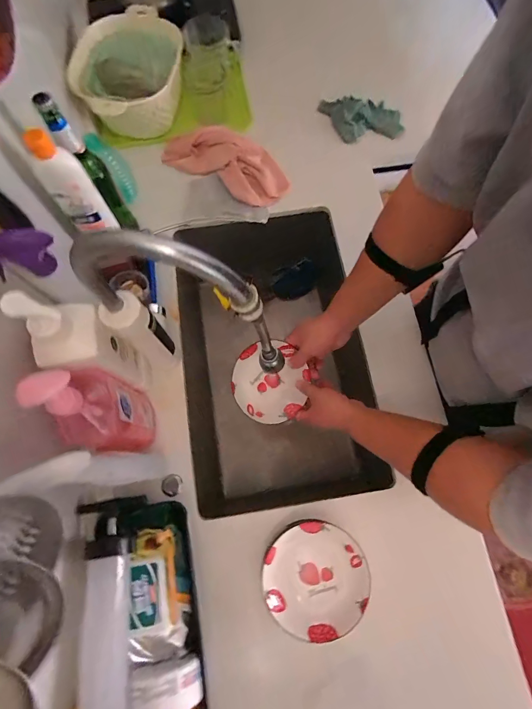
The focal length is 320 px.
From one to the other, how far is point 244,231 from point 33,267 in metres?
0.461

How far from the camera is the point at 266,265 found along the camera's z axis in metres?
0.848

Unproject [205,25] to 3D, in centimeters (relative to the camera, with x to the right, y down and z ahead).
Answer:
(-13.4, -74.0, 79.9)

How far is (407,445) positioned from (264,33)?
55.17 inches

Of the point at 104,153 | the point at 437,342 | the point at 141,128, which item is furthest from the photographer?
the point at 141,128

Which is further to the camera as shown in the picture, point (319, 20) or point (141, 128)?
point (319, 20)

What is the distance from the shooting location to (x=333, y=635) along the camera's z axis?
1.395 feet

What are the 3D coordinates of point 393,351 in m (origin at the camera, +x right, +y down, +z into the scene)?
(0.338, -0.002, 0.848)

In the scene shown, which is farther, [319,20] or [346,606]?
[319,20]

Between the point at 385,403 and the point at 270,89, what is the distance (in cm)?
125.8

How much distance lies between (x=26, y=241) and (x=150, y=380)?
27.9cm

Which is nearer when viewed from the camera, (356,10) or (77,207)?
(77,207)

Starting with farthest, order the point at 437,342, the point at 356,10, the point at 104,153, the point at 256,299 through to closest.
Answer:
the point at 356,10 → the point at 104,153 → the point at 437,342 → the point at 256,299

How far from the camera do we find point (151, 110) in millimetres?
729

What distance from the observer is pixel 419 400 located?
80.0cm

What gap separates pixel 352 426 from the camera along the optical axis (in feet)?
1.662

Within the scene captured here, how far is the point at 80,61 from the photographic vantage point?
77.5 cm

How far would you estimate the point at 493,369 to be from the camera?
336 mm

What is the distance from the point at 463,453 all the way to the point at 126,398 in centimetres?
44.9

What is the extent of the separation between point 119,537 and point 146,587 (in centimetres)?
8.8

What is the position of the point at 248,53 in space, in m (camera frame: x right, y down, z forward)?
(-0.055, -1.013, 1.185)

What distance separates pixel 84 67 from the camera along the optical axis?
0.783 metres

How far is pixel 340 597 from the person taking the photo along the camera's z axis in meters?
0.452
